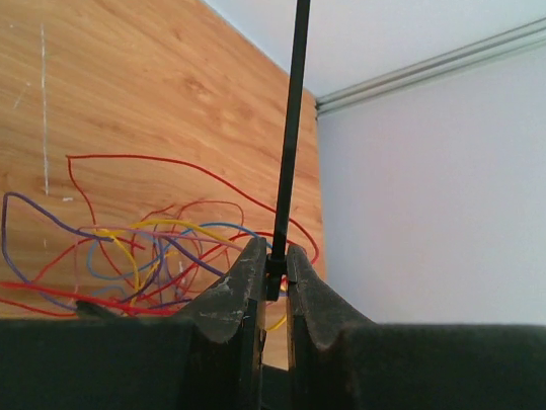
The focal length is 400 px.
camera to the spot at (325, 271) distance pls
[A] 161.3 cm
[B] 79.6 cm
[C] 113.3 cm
B
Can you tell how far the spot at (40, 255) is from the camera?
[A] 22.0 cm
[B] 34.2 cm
B
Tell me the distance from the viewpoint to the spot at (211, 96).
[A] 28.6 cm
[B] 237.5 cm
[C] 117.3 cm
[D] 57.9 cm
D
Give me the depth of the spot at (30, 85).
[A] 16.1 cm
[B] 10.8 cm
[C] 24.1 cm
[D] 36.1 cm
D
